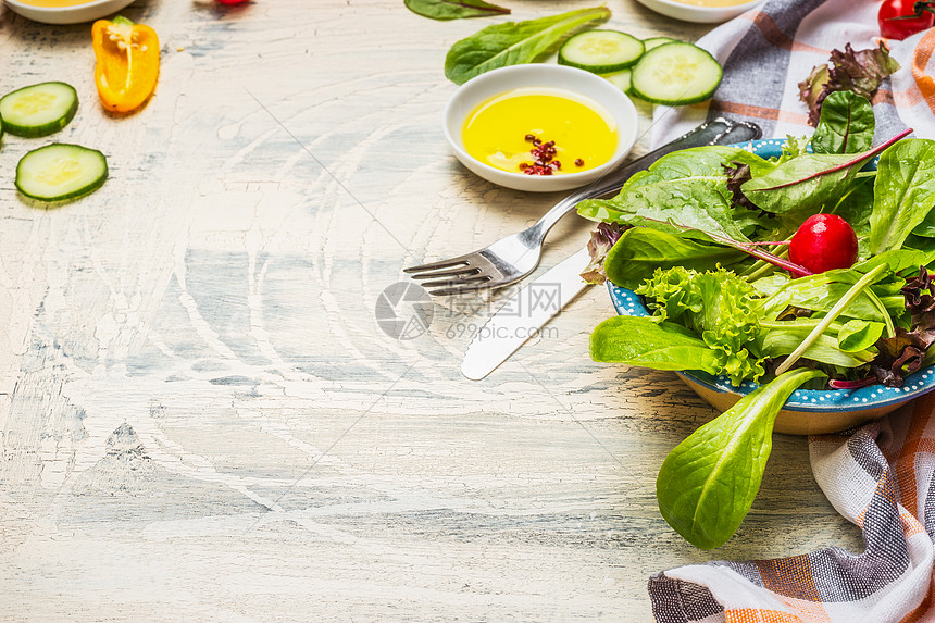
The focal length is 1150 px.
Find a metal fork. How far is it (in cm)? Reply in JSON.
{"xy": [530, 241], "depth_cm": 56.2}
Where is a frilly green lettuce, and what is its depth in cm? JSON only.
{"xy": [711, 314], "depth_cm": 46.9}
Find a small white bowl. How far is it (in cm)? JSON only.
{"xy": [548, 82], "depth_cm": 64.2}
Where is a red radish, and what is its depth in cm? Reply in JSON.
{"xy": [824, 244], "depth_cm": 47.6}
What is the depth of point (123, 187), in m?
0.610
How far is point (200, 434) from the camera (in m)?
0.506
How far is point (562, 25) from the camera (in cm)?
68.6
